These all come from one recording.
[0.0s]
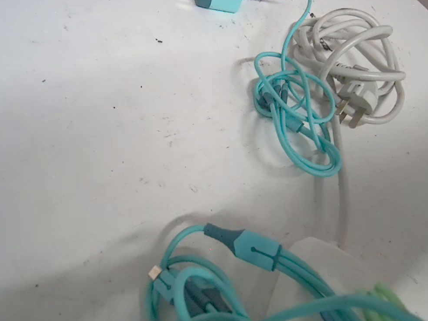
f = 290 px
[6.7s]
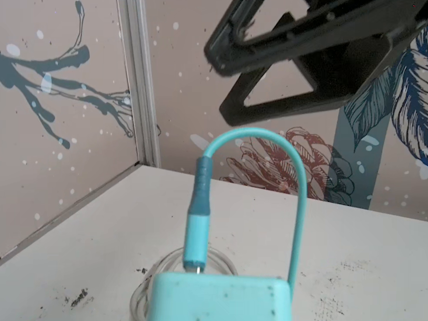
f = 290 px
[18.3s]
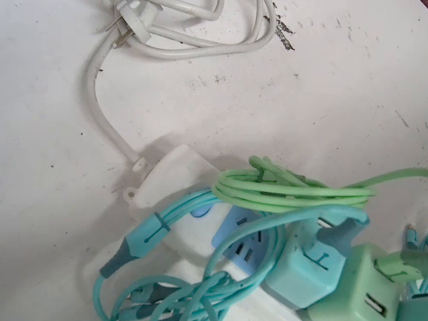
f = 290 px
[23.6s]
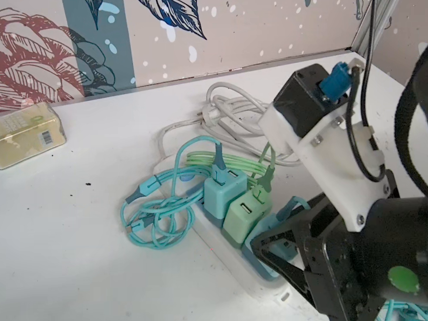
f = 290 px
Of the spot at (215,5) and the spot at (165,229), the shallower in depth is the spot at (165,229).
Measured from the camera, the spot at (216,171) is 274 mm away.
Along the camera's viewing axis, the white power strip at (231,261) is 288 mm out.
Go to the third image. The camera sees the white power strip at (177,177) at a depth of 184 mm.
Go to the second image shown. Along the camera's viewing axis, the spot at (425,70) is 471 mm out.
